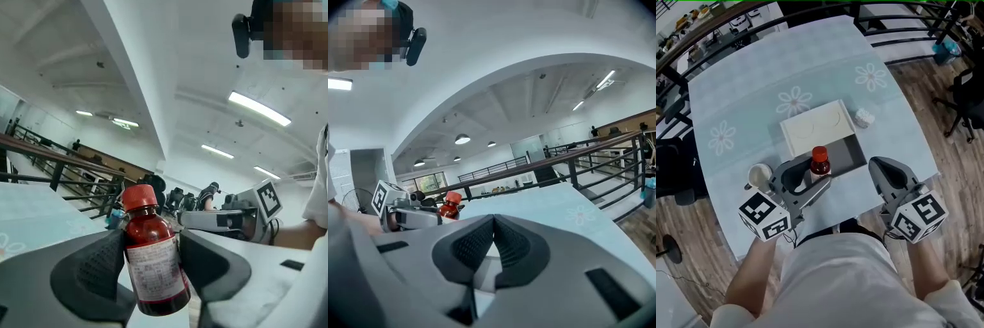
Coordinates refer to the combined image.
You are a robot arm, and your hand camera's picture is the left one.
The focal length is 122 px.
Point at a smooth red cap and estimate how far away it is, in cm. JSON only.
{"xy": [139, 199], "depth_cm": 9.8}
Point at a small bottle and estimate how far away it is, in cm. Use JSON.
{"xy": [154, 257], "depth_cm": 7.9}
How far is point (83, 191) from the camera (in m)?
3.297
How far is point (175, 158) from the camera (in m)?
5.388
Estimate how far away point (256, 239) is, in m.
0.153
